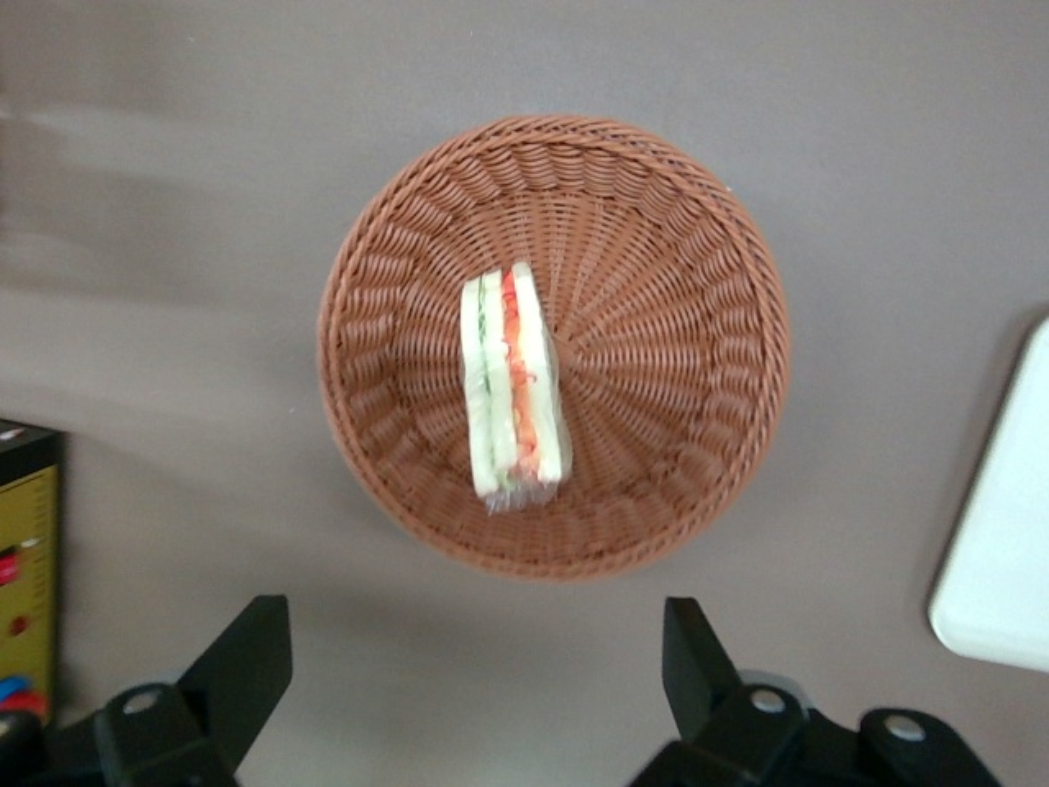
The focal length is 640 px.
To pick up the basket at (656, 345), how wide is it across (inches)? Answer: 11.4 in.
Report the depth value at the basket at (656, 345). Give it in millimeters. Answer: 428 mm.
